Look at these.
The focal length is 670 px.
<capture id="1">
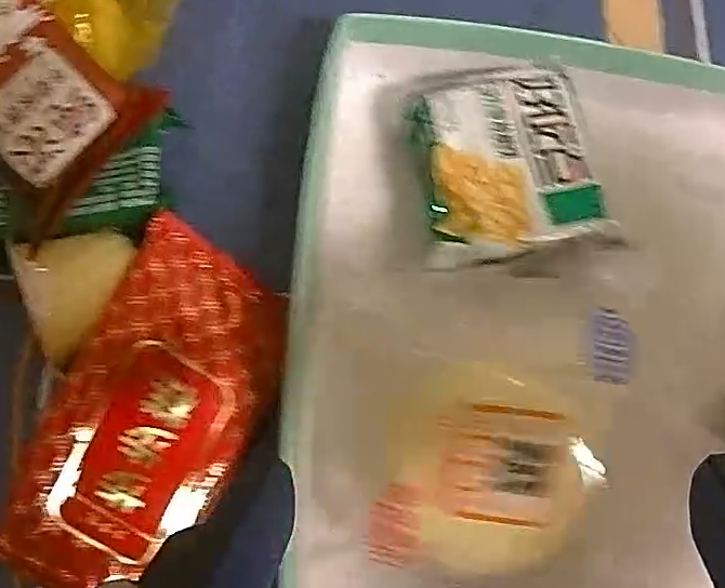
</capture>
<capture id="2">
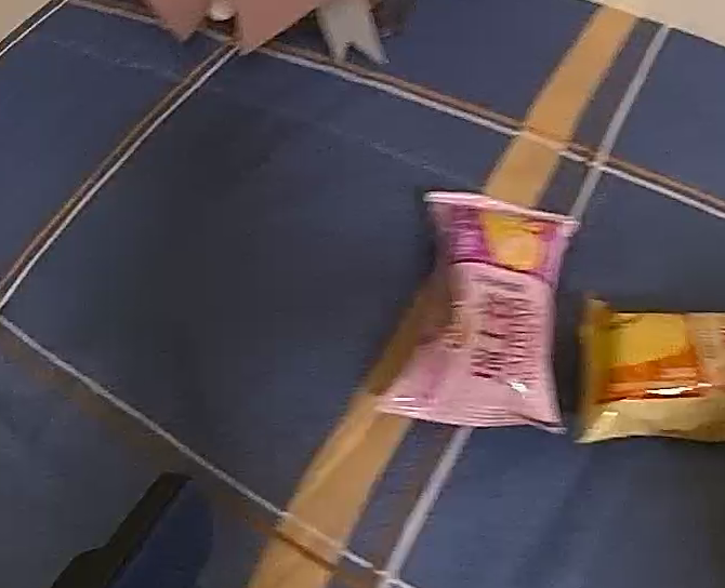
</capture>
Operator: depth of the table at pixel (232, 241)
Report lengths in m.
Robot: approximately 0.313 metres
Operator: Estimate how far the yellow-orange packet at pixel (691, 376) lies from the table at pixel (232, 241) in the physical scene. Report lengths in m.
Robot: approximately 0.212 metres
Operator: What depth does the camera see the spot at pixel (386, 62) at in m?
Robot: approximately 0.378 metres
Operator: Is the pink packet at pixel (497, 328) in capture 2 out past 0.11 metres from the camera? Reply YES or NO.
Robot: YES
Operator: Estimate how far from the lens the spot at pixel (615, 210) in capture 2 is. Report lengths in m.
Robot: approximately 0.302 metres
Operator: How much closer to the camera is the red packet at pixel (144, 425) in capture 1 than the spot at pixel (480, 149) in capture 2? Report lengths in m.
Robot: 0.155 metres
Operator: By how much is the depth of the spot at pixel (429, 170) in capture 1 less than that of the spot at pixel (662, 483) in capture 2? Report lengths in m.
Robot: 0.034 metres
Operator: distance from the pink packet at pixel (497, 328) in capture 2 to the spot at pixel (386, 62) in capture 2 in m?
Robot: approximately 0.208 metres
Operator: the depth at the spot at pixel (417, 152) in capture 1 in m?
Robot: approximately 0.209 metres
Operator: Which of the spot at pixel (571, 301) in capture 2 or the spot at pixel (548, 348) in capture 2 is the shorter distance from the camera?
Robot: the spot at pixel (548, 348) in capture 2
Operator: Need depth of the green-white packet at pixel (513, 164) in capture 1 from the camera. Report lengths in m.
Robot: approximately 0.192 metres
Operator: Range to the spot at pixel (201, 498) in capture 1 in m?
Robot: approximately 0.179 metres
